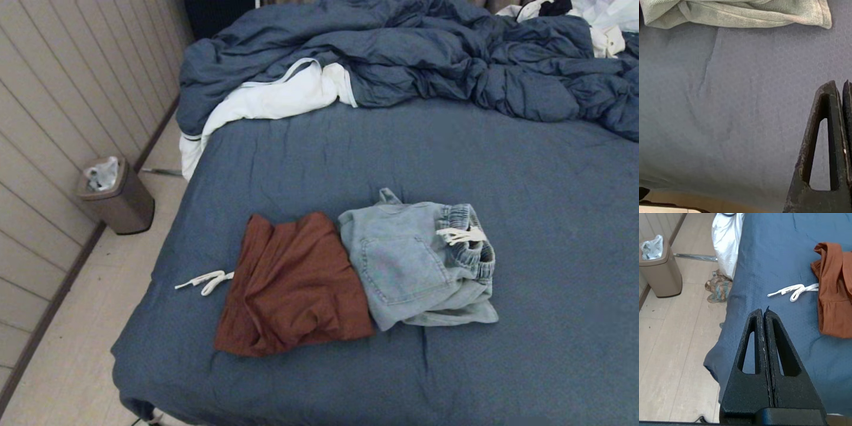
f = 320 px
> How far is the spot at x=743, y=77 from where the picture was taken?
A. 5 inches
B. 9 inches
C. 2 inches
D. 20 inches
D
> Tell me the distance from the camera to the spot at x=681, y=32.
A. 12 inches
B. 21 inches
B
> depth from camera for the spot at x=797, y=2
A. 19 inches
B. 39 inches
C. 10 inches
A
